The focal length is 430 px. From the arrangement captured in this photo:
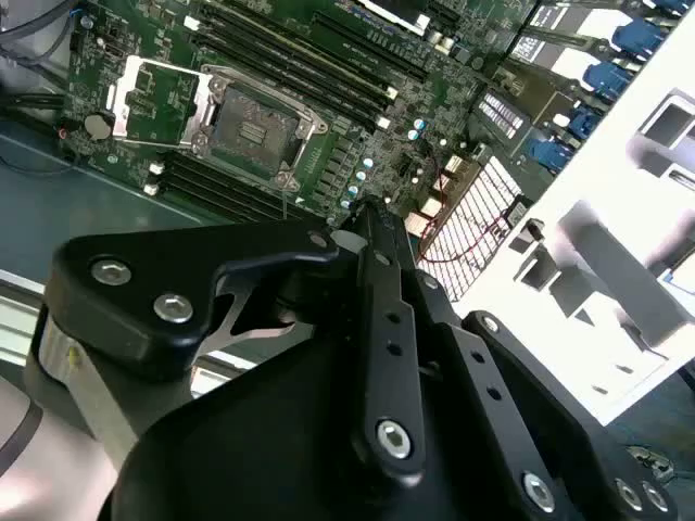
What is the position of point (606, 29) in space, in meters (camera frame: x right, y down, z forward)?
(0.181, -0.158, 0.296)

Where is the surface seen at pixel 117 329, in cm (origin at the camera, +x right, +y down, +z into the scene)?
(-3.6, 1.2, 6.8)

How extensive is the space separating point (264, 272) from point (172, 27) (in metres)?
0.284

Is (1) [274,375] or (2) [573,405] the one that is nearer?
(1) [274,375]

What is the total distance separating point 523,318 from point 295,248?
0.408 m

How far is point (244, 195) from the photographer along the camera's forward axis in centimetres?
36.8

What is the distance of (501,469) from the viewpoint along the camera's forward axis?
0.067 m

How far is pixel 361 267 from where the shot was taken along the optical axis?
114 millimetres

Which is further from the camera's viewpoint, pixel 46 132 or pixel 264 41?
pixel 46 132

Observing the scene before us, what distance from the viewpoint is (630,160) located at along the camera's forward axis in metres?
0.356

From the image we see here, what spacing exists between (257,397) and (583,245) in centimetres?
40.1

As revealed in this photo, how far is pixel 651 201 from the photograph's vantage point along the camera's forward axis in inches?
14.74

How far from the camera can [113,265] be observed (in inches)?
3.02

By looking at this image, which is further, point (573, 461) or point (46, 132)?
point (46, 132)

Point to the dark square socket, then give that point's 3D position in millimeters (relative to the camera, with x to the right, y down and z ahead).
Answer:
[255, 124], at (-70, -104, 335)

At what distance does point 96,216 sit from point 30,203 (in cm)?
4.1

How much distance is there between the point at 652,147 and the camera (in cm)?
34.9

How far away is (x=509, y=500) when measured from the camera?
0.205ft
